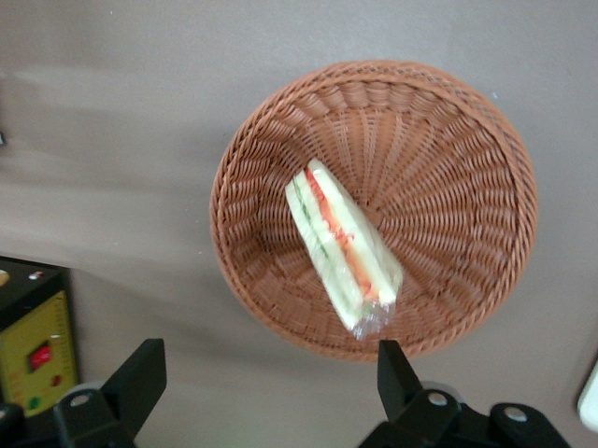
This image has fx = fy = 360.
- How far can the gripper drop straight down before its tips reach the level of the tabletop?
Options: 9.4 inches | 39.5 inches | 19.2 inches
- 9.4 inches
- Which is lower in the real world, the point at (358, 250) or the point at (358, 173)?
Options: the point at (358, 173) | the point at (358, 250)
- the point at (358, 173)
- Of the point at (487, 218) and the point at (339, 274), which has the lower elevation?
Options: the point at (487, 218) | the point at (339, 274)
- the point at (487, 218)
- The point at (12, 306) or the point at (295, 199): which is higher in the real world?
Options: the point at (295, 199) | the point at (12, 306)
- the point at (12, 306)
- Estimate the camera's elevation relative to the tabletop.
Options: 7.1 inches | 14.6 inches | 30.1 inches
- 14.6 inches
